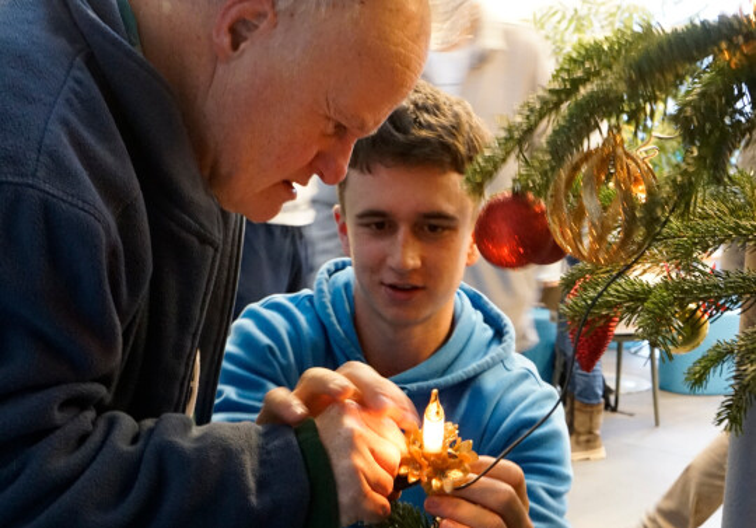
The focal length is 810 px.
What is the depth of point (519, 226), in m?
0.750
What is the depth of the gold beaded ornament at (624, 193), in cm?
58.5
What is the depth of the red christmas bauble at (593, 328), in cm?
87.8
